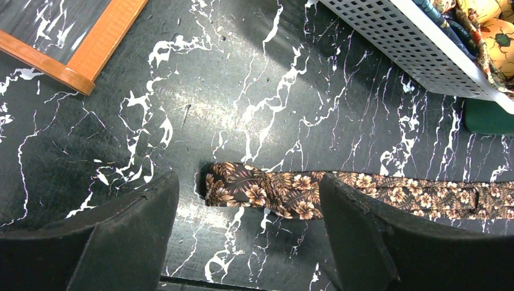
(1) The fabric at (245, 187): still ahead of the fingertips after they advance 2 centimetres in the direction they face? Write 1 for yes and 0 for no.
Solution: 1
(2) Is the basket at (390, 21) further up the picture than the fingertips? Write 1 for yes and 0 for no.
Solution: 1.
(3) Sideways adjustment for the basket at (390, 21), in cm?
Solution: Should be 14.7 centimetres right.
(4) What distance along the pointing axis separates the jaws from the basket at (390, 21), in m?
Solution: It's 0.194 metres.
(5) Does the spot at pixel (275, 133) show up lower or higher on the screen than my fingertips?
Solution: In the picture, the spot at pixel (275, 133) appears higher than the fingertips.
